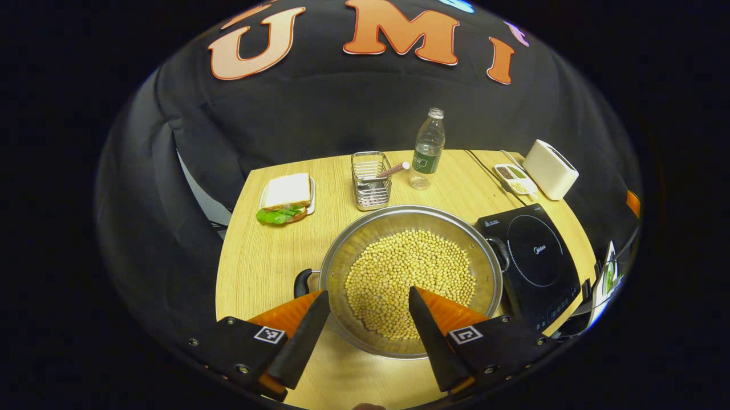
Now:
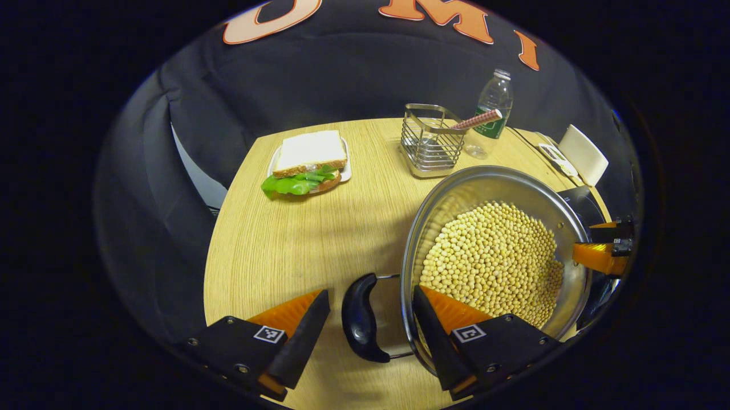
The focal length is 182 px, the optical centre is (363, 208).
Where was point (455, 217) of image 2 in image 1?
[378, 240]
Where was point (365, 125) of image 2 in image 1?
[333, 162]
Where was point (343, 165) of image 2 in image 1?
[308, 203]
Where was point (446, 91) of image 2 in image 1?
[406, 124]
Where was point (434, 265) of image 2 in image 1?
[358, 270]
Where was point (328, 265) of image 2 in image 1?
[296, 268]
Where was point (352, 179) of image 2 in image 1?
[315, 212]
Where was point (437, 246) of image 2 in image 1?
[361, 258]
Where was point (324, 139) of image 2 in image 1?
[297, 182]
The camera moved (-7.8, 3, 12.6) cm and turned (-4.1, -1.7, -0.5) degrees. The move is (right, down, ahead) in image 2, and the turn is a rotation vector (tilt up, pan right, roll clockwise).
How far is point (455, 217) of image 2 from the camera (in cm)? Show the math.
Same point in image 1: (378, 240)
Lens distortion: too large to triangulate
Depth by eye ≈ 20.5 cm
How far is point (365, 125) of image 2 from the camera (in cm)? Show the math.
Same point in image 1: (333, 162)
Lens distortion: too large to triangulate
Depth by eye ≈ 39.5 cm
